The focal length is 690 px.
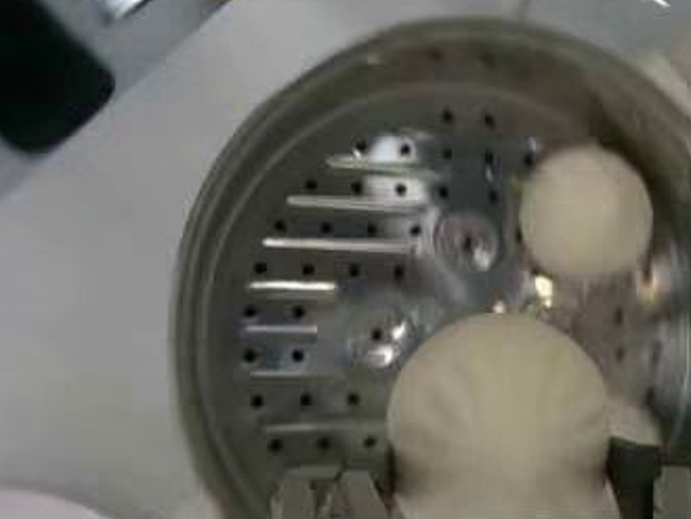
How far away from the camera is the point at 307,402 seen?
37.5cm

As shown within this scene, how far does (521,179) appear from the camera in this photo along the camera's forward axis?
1.319 ft

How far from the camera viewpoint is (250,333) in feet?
1.23

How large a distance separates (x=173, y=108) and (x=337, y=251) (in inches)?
8.82

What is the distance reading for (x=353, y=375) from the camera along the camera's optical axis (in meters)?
0.38

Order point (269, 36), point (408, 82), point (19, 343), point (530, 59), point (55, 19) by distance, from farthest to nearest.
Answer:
point (55, 19) → point (269, 36) → point (19, 343) → point (408, 82) → point (530, 59)

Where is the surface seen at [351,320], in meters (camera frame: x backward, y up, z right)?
(-0.381, -0.033, 0.005)

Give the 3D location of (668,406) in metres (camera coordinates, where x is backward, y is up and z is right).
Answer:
(-0.375, -0.086, 0.188)

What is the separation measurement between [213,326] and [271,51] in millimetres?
268

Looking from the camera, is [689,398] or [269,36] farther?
[269,36]

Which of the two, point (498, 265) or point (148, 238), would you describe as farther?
point (148, 238)

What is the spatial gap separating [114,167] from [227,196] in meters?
0.23

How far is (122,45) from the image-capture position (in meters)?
1.12

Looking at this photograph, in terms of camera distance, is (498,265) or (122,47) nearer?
(498,265)

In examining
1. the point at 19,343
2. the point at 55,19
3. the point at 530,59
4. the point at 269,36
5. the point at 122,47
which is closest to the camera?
the point at 530,59

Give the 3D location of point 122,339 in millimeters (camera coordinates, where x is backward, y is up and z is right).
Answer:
(-513, -56, -151)

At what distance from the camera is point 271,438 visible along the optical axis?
0.37 m

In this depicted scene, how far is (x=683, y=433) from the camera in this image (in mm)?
358

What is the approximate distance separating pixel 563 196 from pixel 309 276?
0.14 metres

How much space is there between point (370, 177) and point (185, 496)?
0.874 feet

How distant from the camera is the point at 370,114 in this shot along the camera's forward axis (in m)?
0.40

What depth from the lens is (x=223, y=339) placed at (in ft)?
1.22

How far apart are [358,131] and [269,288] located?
10.1cm
